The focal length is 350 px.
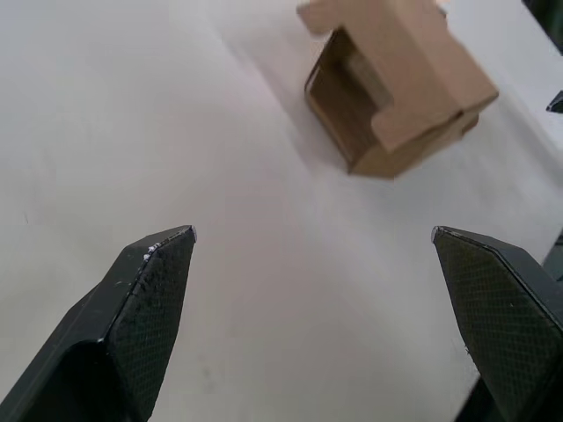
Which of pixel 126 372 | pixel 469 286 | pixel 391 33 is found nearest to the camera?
pixel 126 372

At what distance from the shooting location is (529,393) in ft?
0.194

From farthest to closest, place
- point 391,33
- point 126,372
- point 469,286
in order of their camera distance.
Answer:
point 391,33 > point 469,286 > point 126,372

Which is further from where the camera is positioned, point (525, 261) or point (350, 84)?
point (350, 84)

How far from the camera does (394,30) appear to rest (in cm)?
20.4

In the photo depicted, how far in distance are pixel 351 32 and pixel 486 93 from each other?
0.098m

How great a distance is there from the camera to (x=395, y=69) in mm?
204

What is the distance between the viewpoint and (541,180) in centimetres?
37.7

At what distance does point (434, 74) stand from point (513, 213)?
0.685ft

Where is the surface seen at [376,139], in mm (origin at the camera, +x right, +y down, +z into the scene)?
(60, -45, 218)

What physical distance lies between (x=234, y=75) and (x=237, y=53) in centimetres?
2.0

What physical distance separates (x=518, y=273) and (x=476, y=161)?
0.309 meters

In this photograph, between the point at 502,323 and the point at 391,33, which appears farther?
the point at 391,33

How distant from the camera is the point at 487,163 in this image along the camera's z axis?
13.49 inches

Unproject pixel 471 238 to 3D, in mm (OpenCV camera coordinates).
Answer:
(46, 7, 83)

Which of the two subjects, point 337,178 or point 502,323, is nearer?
point 502,323

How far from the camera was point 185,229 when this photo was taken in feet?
0.306

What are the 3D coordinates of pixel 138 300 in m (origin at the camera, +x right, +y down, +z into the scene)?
(-0.027, 0.017, 0.064)

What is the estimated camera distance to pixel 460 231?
9.3 centimetres

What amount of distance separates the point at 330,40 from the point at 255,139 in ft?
0.292

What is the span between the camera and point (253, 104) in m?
0.226

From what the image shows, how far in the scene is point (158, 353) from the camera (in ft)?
0.236

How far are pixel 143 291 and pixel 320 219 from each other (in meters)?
0.163
